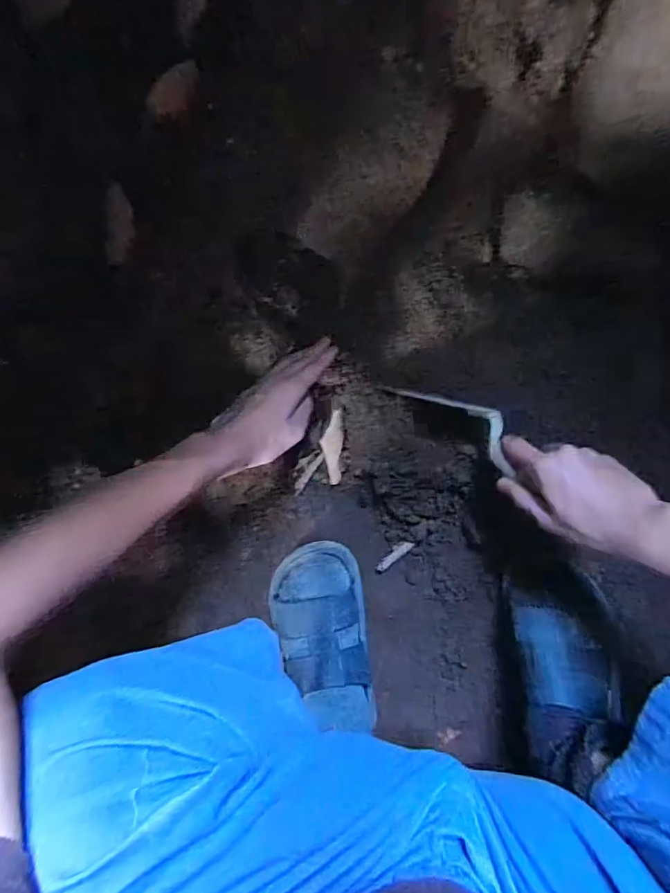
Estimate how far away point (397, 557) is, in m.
0.61
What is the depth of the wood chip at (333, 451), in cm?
58.3
